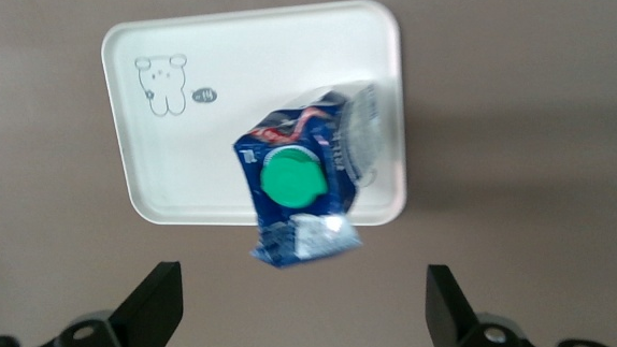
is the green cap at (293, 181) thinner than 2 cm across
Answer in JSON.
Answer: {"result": false}
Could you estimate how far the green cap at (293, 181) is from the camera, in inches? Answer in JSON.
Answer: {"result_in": 10.2}
